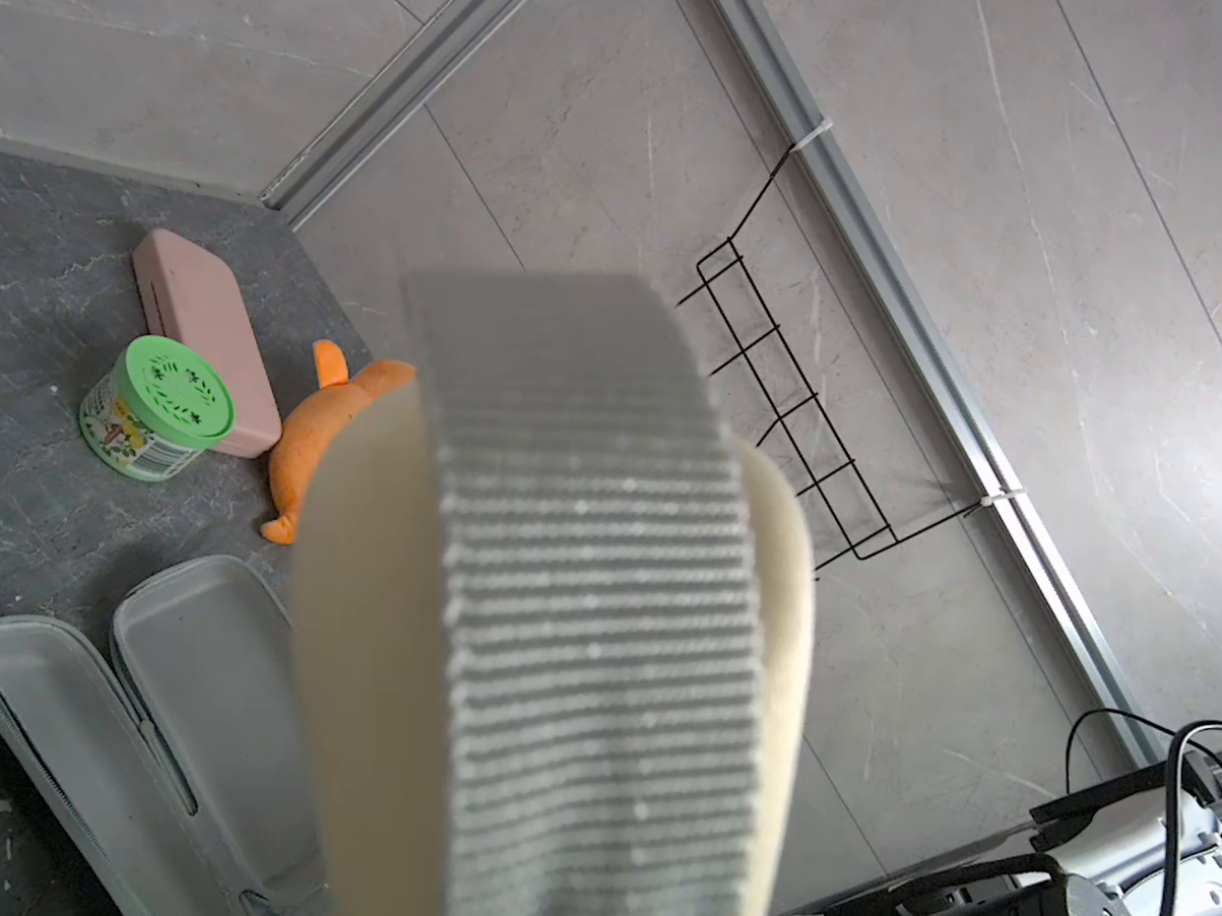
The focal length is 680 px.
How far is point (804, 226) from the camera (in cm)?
66.6
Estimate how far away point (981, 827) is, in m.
0.78
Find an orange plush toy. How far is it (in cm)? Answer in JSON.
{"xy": [319, 417], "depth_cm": 51.7}
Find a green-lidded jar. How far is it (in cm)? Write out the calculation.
Position in the image: (156, 413)
Opposite edges: (105, 461), (204, 362)
Span in the image = √((204 − 105)² + (461 − 362)²) = 140 px
Actual span ≈ 8.0 cm
Distance = focal length × actual span / span in the image = 680 × 8.0 / 140 = 38.9 cm
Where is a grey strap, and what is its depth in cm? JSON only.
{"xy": [603, 633], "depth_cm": 5.1}
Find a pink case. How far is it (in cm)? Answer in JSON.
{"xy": [191, 295], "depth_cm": 48.6}
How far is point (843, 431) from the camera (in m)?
0.71
